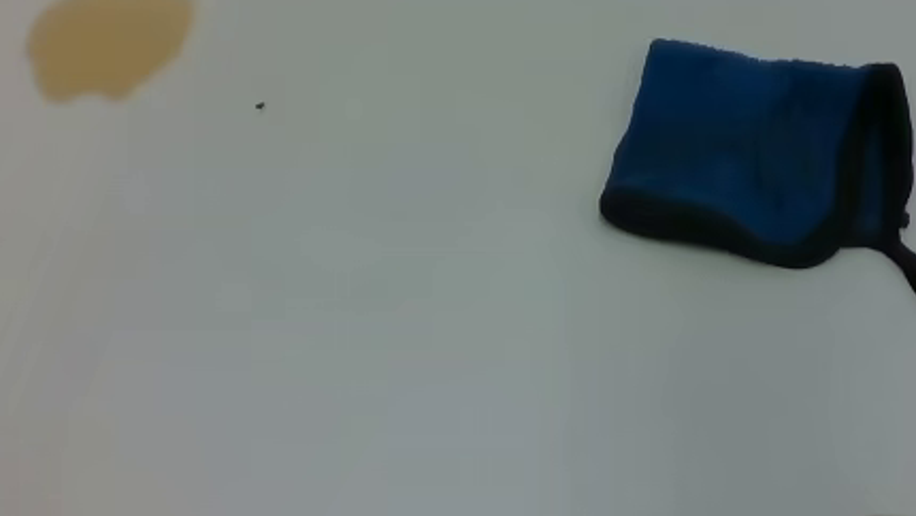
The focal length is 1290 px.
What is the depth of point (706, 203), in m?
0.554
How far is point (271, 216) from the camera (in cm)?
56.7
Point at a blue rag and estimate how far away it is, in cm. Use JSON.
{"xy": [757, 150], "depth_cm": 57.6}
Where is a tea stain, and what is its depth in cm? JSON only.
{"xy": [107, 35], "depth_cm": 62.2}
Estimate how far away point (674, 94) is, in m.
0.594
